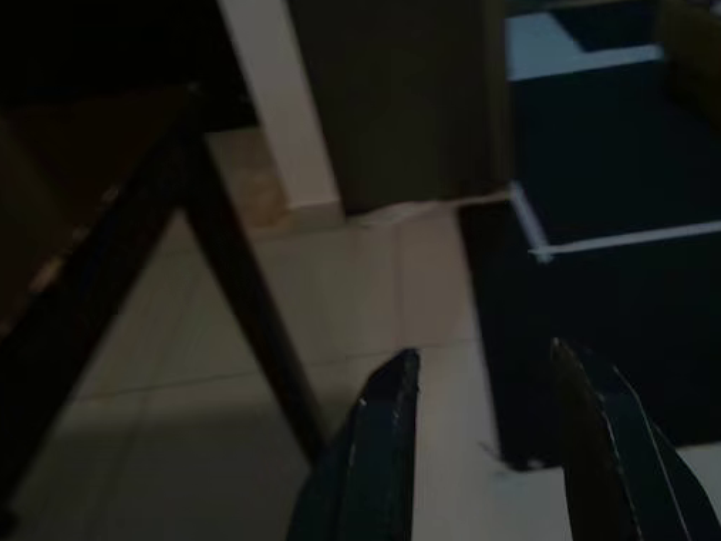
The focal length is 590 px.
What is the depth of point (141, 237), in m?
0.491
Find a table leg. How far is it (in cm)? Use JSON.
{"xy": [206, 202], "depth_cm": 63.1}
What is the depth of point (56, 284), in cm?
37.3
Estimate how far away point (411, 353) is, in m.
0.106
